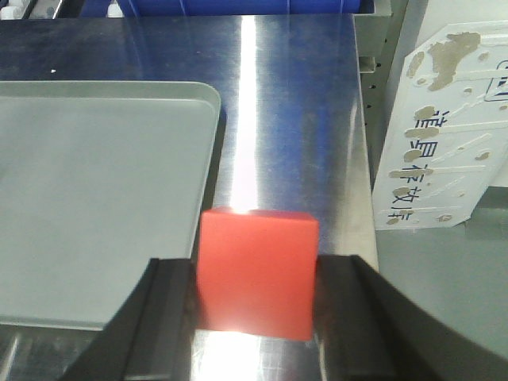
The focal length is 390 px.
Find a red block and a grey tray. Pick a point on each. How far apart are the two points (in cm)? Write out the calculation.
Red block: at (256, 262), depth ≈ 10.2 cm
Grey tray: at (105, 160), depth ≈ 36.6 cm
Difference in the image plane ≈ 14.1 cm
Depth difference = 36.6 − 10.2 = 26.4 cm
Straight-line distance = √(difference in the image plane² + depth difference²) = √(14.1² + 26.4²) = 29.9 cm
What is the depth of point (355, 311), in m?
0.087
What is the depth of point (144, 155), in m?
0.365
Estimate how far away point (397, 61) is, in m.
0.757
